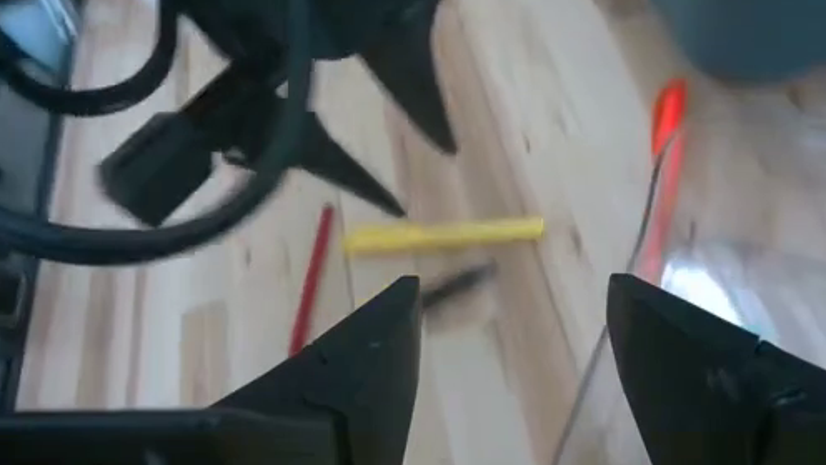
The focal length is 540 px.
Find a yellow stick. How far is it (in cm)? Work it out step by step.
Position in the image: (407, 237)
Endpoints: (345, 240), (543, 230)
Apparent size = sqrt((543 - 345)^2 + (240 - 230)^2) = 198 px
Actual size ≈ 13.4 cm
Depth = focal length * actual size / apparent size = 540 * 13.4 / 198 = 36.5 cm
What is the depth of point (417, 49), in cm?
22.5
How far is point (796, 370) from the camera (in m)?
0.065
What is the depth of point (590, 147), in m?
0.350
